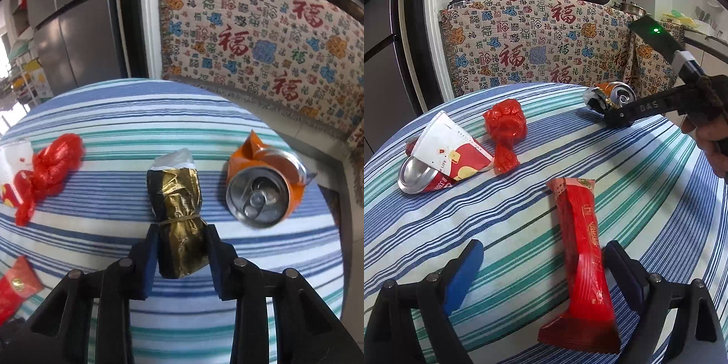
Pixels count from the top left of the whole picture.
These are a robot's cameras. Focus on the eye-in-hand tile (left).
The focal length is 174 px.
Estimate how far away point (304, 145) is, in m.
0.71
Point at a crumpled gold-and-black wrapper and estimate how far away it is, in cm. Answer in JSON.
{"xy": [177, 201], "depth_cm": 10.4}
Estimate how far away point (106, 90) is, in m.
0.24
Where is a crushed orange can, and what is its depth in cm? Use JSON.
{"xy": [263, 185], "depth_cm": 11.0}
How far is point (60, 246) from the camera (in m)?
0.11
